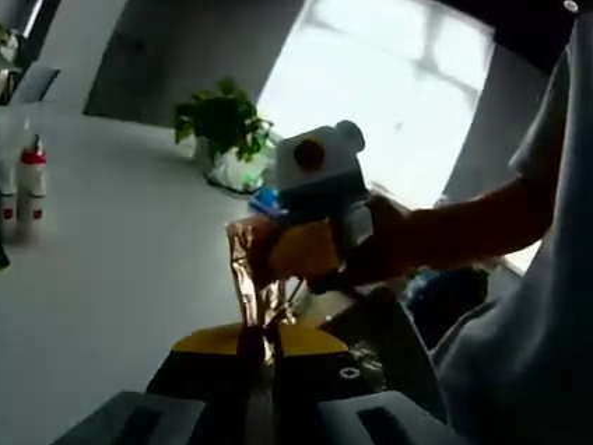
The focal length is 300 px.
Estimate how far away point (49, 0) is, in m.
1.85
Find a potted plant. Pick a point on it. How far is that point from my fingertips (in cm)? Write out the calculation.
Where the fingertips would meet: at (258, 304), depth ≈ 12.4 cm
Potted plant: at (223, 119), depth ≈ 109.3 cm
Forward = object depth − fingertip depth = 109.3 − 12.4 = 96.9 cm
Right of the fingertips ≈ -15.3 cm
Down from the fingertips ≈ -31.6 cm
Total distance = √(forward² + right² + down²) = √(96.9² + (-15.3)² + (-31.6)²) = 103.1 cm
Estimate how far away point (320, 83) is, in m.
2.41
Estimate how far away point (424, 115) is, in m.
2.10
